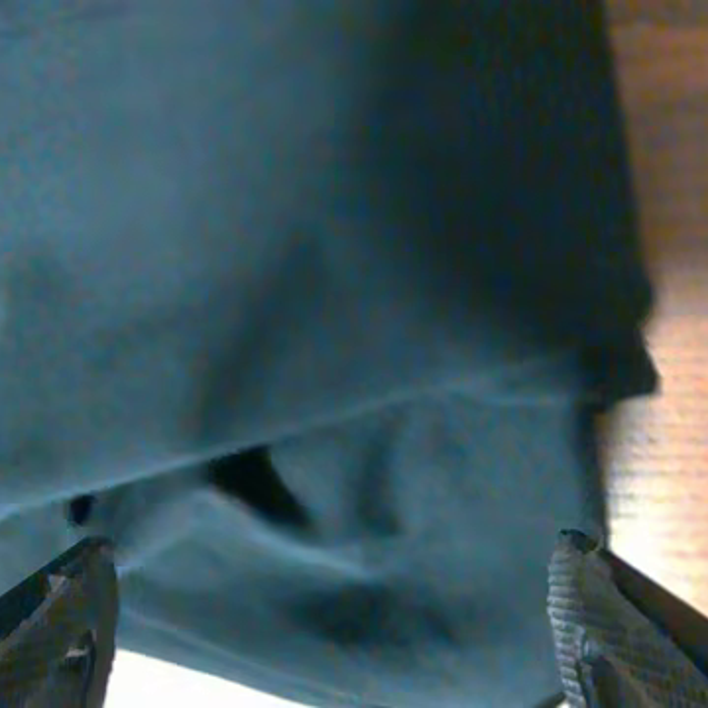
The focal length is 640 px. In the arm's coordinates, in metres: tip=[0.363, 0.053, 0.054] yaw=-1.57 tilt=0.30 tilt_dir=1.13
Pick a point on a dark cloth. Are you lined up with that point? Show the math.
Dark cloth: at (294, 394)
Going straight down, the gripper lands at: (397, 429)
Offset right in the picture ≈ -0.025 m
Offset up in the picture ≈ 0.006 m
Picture right, in the arm's axes = (cos(yaw), sin(yaw)) = (cos(-1.57), sin(-1.57)) = (0.001, -1.000)
Picture up, in the arm's axes = (-sin(yaw), cos(yaw)) = (1.000, 0.001)
Move = offset right × picture right + offset up × picture up = -0.025 × (0.001, -1.000) + 0.006 × (1.000, 0.001) = (0.006, 0.025) m
New position = tip + move = (0.363, 0.053) + (0.006, 0.025) = (0.369, 0.078) m
Length of the move = √(0.006² + 0.025²) = 0.026 m
Lined up (within 0.02 m)? 0.026 ≥ 0.02, so no
